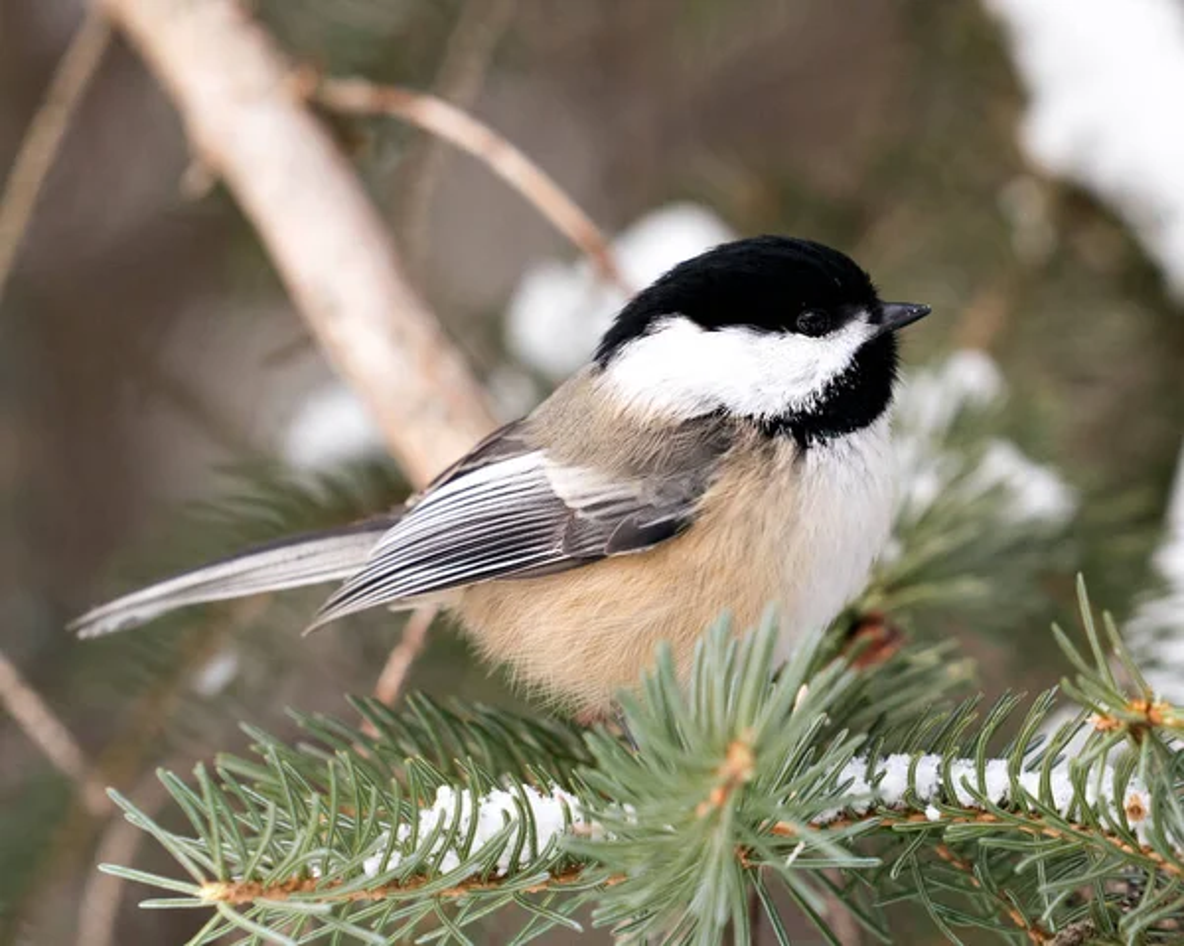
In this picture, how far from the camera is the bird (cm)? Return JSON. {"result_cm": 23.3}
